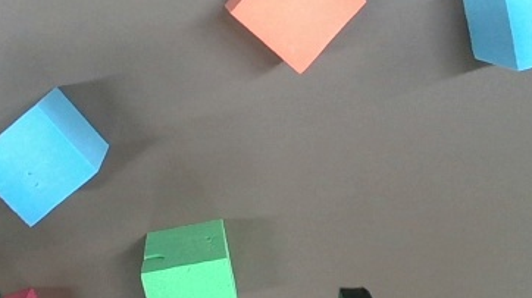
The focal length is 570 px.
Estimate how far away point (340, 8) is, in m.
0.35
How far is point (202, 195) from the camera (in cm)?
43.6
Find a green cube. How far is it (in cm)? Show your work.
Position in the image: (190, 284)
Opposite edges: (145, 293), (234, 276)
Size in the image = √((234 - 145)² + (293 - 276)²) = 91 px
Physical size ≈ 6.2 cm
Depth = focal length × physical size / size in the image = 570 × 6.2 / 91 = 38.8 cm
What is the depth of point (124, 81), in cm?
41.5
